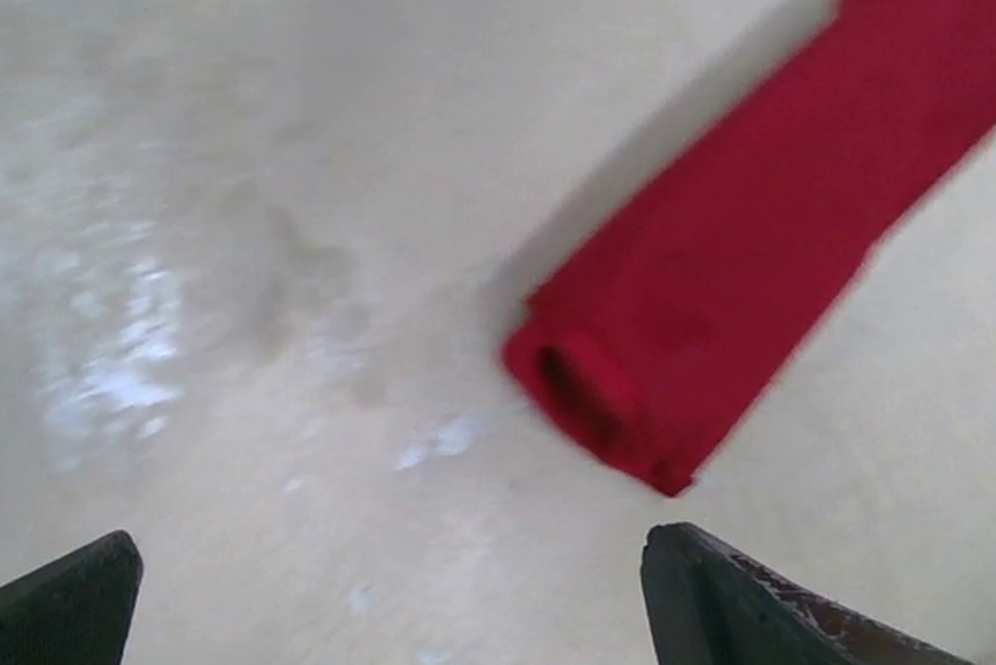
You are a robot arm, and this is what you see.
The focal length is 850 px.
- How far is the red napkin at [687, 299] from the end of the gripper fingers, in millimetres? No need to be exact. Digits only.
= 161
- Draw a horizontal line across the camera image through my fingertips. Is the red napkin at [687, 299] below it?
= no
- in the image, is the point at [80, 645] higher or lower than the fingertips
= lower
